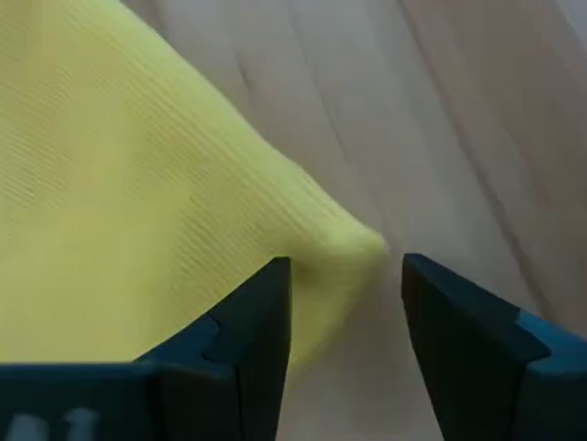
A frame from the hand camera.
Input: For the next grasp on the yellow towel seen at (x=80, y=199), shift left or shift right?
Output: left
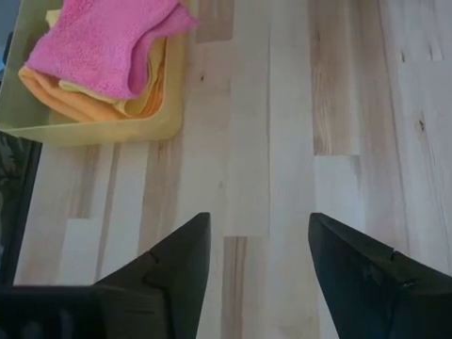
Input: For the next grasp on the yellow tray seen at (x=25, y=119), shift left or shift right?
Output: left
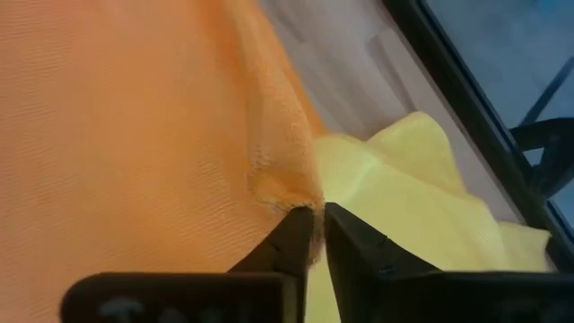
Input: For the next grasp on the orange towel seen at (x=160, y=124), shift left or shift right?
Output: left
